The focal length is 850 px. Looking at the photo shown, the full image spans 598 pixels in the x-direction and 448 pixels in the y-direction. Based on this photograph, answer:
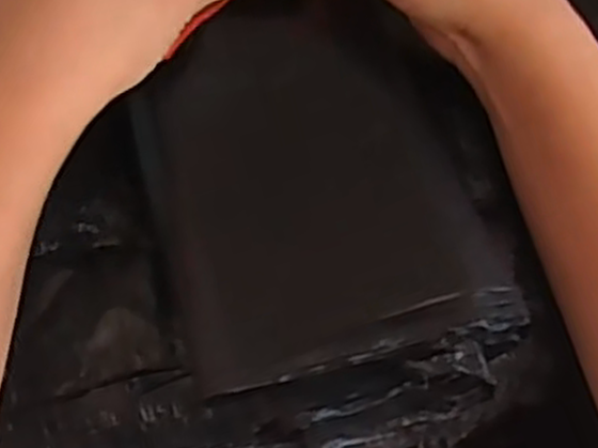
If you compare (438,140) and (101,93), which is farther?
(438,140)

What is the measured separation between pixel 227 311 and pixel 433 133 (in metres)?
0.093

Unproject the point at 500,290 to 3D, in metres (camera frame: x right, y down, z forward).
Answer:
(0.060, 0.020, 0.252)

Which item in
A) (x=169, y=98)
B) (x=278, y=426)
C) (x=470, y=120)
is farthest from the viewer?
(x=470, y=120)

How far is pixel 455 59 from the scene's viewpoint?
0.969ft

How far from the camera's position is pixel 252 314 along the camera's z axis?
0.243m

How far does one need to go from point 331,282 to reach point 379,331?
2.0 centimetres

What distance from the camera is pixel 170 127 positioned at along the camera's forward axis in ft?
0.896

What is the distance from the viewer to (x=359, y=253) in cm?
25.2

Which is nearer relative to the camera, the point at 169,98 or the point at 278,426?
the point at 278,426

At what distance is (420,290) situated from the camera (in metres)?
0.245

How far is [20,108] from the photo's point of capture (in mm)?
228

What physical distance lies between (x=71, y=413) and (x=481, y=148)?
17.1cm

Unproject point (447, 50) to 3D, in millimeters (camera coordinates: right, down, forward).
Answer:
(52, -61, 295)

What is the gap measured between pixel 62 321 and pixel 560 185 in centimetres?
17.1

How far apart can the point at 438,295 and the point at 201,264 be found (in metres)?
0.070

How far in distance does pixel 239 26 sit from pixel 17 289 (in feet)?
0.380

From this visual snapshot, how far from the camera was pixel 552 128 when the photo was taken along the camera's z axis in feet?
0.892

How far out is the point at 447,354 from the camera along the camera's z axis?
0.812ft

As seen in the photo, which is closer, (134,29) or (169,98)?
(134,29)

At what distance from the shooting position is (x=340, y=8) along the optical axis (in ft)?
1.024

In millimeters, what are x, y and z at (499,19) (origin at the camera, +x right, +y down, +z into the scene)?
(63, -65, 266)

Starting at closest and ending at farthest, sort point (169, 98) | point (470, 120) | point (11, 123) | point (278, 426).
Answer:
1. point (11, 123)
2. point (278, 426)
3. point (169, 98)
4. point (470, 120)
